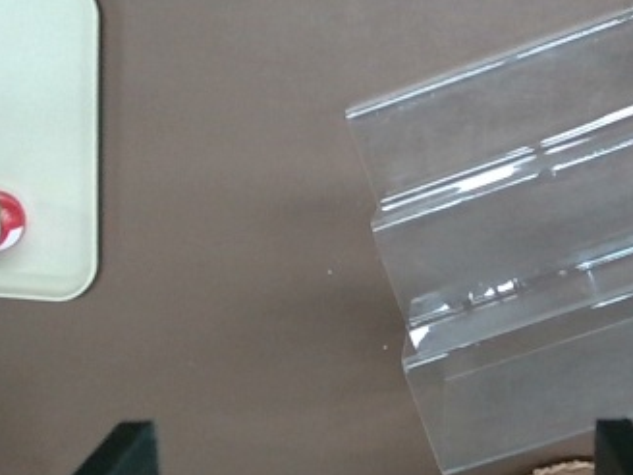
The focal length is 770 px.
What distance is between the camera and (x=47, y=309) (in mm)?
671

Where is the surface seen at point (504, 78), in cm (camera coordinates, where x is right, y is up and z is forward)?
(13.9, 11.8, 55.3)

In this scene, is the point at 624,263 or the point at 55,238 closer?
the point at 624,263

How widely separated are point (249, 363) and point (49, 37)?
0.985 feet

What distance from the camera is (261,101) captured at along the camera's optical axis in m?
0.597

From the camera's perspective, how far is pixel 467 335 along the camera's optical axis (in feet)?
1.809

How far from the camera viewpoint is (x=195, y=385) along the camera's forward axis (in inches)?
26.18

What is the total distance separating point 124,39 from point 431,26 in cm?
23.7

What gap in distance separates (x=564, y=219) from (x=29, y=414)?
0.470 meters

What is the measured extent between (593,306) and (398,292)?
6.09 inches

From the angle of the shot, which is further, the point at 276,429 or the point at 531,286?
the point at 276,429

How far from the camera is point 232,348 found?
650mm

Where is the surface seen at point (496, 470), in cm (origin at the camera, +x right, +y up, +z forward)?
(14.8, -19.0, 63.4)

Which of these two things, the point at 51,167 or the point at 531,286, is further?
the point at 51,167

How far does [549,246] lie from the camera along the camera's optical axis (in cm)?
58.0

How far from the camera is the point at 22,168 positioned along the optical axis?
2.127 ft

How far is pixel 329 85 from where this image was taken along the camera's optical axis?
0.584 m

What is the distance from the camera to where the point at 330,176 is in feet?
1.970

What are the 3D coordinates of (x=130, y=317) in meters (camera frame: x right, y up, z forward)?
(-0.148, -0.063, 0.660)

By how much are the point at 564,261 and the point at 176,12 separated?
0.355 metres

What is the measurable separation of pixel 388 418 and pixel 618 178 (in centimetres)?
26.8
